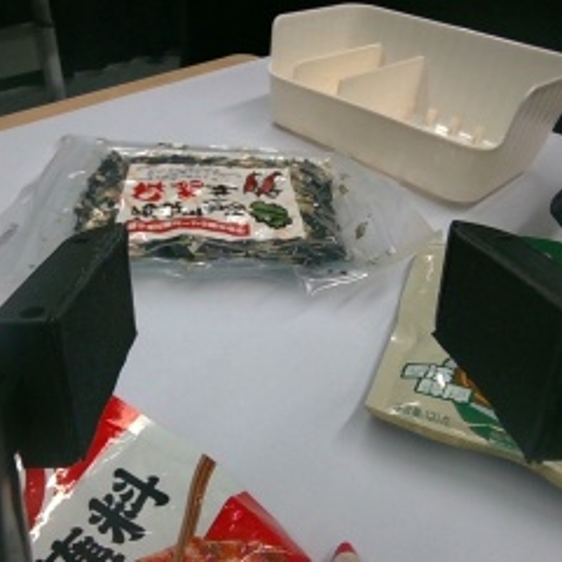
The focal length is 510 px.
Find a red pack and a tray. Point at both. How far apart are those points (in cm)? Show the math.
Red pack: at (146, 502), depth ≈ 19.1 cm
Tray: at (427, 94), depth ≈ 48.7 cm
Difference across the image ≈ 33.4 cm
Depth difference = 48.7 - 19.1 = 29.6 cm
Distance = sqrt(difference across the image^2 + depth difference^2) = sqrt(33.4^2 + 29.6^2) = 44.6 cm
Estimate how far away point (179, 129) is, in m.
0.468
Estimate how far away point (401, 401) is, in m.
0.229
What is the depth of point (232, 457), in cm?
21.6
